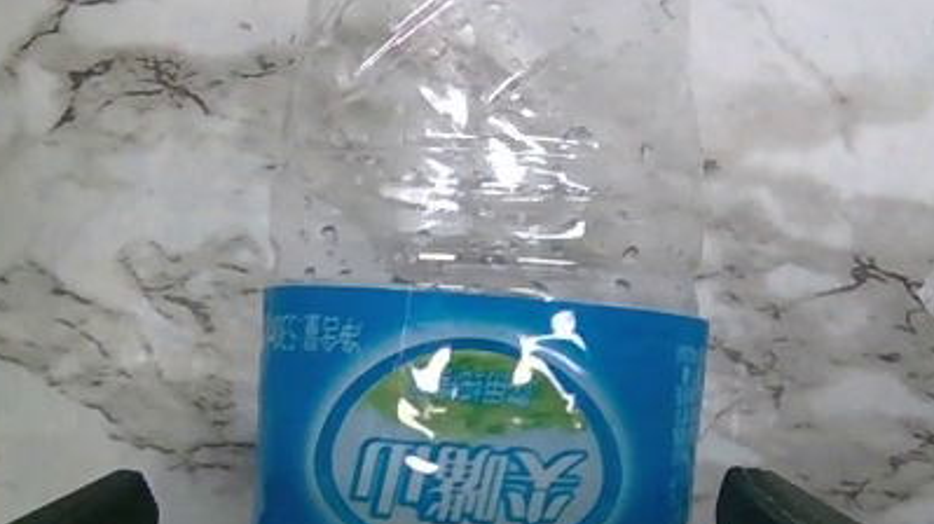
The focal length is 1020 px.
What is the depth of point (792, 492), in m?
0.132
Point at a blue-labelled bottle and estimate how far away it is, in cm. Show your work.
Location: (483, 328)
Endpoints: (266, 342), (703, 360)
Span in the image = √((703 − 266)² + (360 − 342)²) = 437 px
Real span ≈ 5.8 cm
Distance = focal length × real span ÷ span in the image = 1020 × 5.8 ÷ 437 = 13.5 cm
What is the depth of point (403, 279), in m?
0.183
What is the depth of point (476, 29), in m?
0.184
